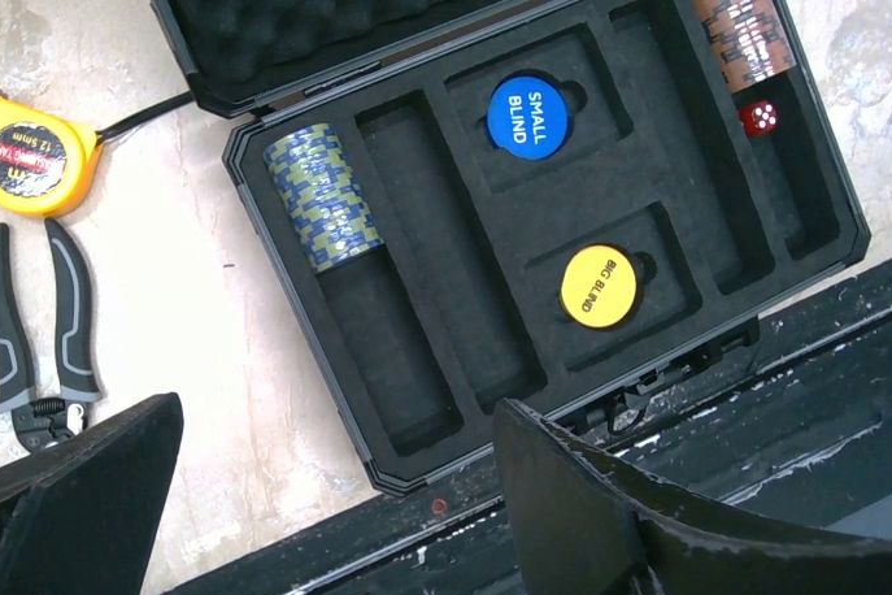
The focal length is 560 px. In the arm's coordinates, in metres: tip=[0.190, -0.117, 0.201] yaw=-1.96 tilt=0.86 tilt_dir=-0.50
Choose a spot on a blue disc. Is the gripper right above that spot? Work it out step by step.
Blue disc: pixel (527, 111)
Going straight down, the gripper lands at: (309, 359)
Error right in the picture ≈ 0.122 m
Error up in the picture ≈ 0.144 m
Picture right, in the arm's axes = (cos(yaw), sin(yaw)) = (cos(-1.96), sin(-1.96)) = (-0.379, -0.925)
Picture up, in the arm's axes = (-sin(yaw), cos(yaw)) = (0.925, -0.379)
Move = error right × picture right + error up × picture up = 0.122 × (-0.379, -0.925) + 0.144 × (0.925, -0.379) = (0.087, -0.167) m
New position = tip + move = (0.190, -0.117) + (0.087, -0.167) = (0.277, -0.284) m
Length of the move = √(0.087² + (-0.167)²) = 0.188 m
Lined up (within 0.02 m)? 0.188 ≥ 0.02, so no
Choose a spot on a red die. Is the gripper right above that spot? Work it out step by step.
Red die: pixel (760, 113)
Going straight down, the gripper lands at: (309, 359)
Error right in the picture ≈ 0.264 m
Error up in the picture ≈ 0.148 m
Picture right, in the arm's axes = (cos(yaw), sin(yaw)) = (cos(-1.96), sin(-1.96)) = (-0.379, -0.925)
Picture up, in the arm's axes = (-sin(yaw), cos(yaw)) = (0.925, -0.379)
Move = error right × picture right + error up × picture up = 0.264 × (-0.379, -0.925) + 0.148 × (0.925, -0.379) = (0.037, -0.300) m
New position = tip + move = (0.190, -0.117) + (0.037, -0.300) = (0.227, -0.417) m
Length of the move = √(0.037² + (-0.300)²) = 0.302 m
Lined up (within 0.02 m)? 0.302 ≥ 0.02, so no
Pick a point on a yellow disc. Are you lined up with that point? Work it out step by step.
Yellow disc: pixel (599, 276)
Going straight down, the gripper lands at: (309, 359)
Error right in the picture ≈ 0.168 m
Error up in the picture ≈ 0.051 m
Picture right, in the arm's axes = (cos(yaw), sin(yaw)) = (cos(-1.96), sin(-1.96)) = (-0.379, -0.925)
Picture up, in the arm's axes = (-sin(yaw), cos(yaw)) = (0.925, -0.379)
Move = error right × picture right + error up × picture up = 0.168 × (-0.379, -0.925) + 0.051 × (0.925, -0.379) = (-0.016, -0.175) m
New position = tip + move = (0.190, -0.117) + (-0.016, -0.175) = (0.174, -0.292) m
Length of the move = √((-0.016)² + (-0.175)²) = 0.176 m
Lined up (within 0.02 m)? 0.176 ≥ 0.02, so no
